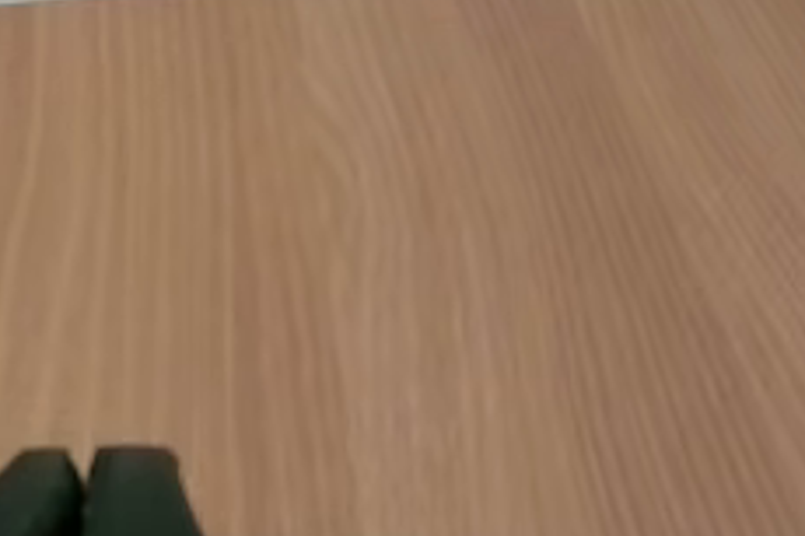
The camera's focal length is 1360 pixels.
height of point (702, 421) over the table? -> It's 0.000 meters up.
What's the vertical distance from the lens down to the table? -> It's 0.218 meters up.
